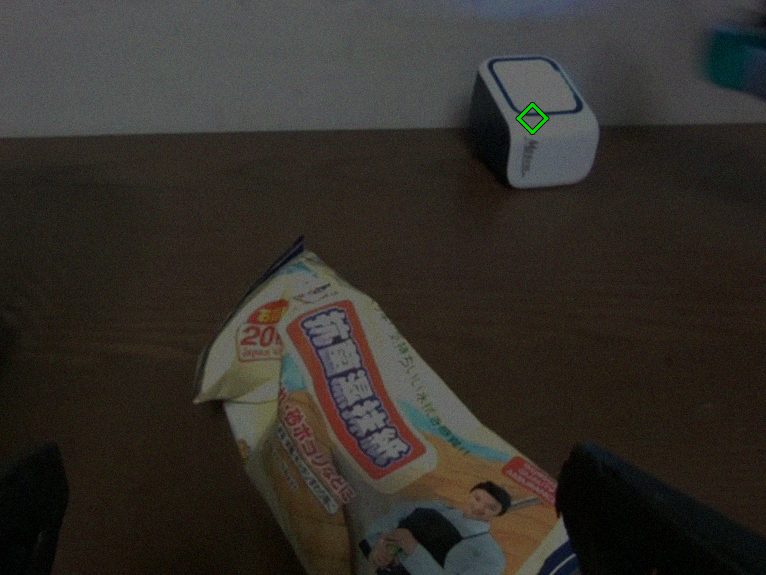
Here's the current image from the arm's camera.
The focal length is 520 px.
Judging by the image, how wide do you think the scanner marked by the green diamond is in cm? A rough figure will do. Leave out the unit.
12
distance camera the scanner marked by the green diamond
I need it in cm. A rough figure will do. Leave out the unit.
44
